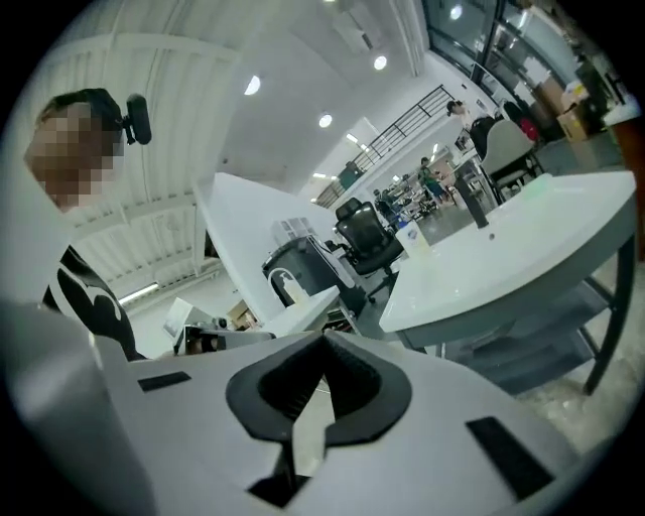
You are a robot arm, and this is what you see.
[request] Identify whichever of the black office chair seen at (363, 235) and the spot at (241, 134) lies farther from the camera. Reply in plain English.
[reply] It would be the spot at (241, 134).
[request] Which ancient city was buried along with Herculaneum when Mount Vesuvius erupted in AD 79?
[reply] Pompeii was buried by that eruption.
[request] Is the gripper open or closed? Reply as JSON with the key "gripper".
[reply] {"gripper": "closed"}
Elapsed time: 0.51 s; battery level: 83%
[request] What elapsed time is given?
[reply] The elapsed time given is 0.51 s.
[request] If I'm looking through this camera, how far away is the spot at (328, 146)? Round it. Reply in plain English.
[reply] Depth: 564 centimeters.
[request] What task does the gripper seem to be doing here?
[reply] No clear task; it's holding nothing
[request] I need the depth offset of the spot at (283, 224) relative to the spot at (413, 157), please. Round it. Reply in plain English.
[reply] -149 centimeters.
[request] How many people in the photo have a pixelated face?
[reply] Just one
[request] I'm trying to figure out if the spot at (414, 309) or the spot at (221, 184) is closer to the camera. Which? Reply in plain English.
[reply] The spot at (414, 309) is nearer.
